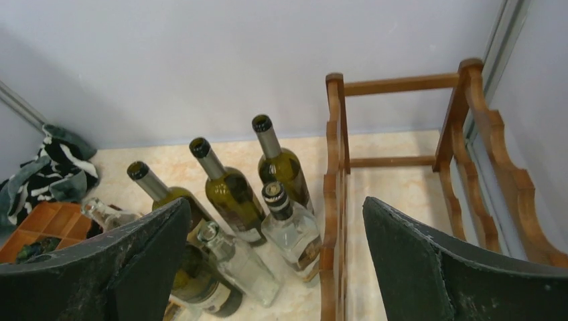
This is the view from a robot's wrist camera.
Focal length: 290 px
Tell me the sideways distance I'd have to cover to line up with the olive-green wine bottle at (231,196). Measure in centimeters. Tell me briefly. Close to 8.2 centimetres left.
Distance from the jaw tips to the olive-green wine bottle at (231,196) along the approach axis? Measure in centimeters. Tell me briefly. About 18.3 centimetres along the axis.
